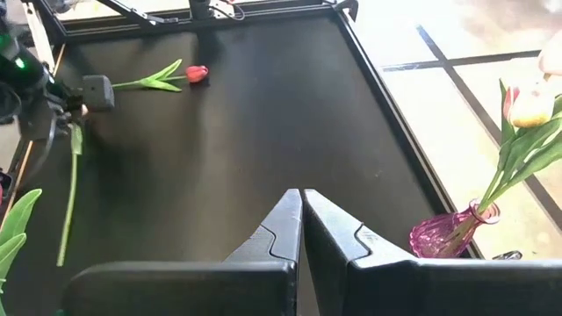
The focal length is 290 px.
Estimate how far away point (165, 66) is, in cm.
72.6
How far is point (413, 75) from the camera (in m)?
2.046
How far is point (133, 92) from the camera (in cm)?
66.6
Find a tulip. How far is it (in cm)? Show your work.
Location: (529, 99)
Edge pixels: (525, 85), (533, 127)
Apparent size = √((533 - 525)² + (127 - 85)²) = 43 px
Real size ≈ 4.1 cm
Distance = focal length · real size / apparent size = 290 · 4.1 / 43 = 27.7 cm
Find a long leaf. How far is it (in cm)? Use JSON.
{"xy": [167, 71], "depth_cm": 70.8}
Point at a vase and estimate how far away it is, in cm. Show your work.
Location: (437, 241)
Edge pixels: (449, 214), (464, 249)
Apparent size = √((464 - 449)² + (249 - 214)²) = 38 px
Real size ≈ 5.0 cm
Distance = focal length · real size / apparent size = 290 · 5.0 / 38 = 38.2 cm
